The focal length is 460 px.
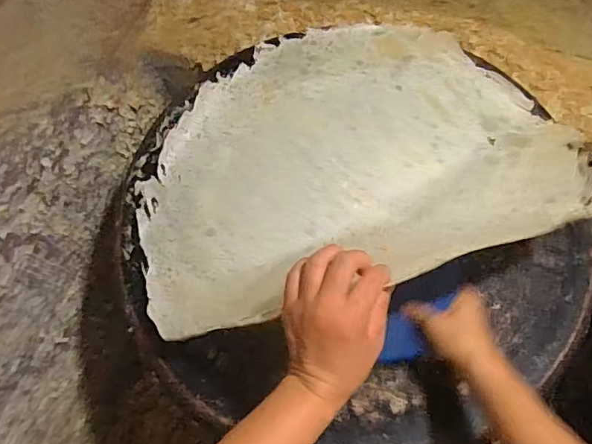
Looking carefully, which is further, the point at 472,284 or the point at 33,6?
the point at 33,6

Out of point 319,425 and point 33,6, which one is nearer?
point 319,425

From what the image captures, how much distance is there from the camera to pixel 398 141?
2.034 feet

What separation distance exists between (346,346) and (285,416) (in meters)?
0.067

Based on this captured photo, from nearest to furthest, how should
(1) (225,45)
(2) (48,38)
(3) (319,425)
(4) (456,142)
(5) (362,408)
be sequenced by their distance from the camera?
(3) (319,425)
(5) (362,408)
(4) (456,142)
(2) (48,38)
(1) (225,45)

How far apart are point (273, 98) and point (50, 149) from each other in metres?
0.381

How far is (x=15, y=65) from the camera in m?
0.669

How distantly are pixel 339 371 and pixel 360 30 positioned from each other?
541 mm

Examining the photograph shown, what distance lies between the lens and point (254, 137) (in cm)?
65.0

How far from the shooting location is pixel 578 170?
1.615 ft

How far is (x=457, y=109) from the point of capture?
63.3cm

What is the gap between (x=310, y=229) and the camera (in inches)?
23.30

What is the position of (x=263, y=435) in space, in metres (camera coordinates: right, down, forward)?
(-0.022, 0.150, 0.328)

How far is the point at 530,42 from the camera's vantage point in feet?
2.533

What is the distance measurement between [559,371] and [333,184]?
0.351 metres

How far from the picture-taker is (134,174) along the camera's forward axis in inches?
25.94

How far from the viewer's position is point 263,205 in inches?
24.18

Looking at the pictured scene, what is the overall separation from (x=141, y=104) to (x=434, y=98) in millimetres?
607

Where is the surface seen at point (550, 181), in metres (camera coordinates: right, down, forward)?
(0.296, -0.047, 0.502)

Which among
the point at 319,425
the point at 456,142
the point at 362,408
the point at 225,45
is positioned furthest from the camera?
the point at 225,45

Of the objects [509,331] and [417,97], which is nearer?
[509,331]

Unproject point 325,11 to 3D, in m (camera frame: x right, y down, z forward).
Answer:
(0.058, -0.401, 0.861)

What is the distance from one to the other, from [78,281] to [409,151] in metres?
0.684
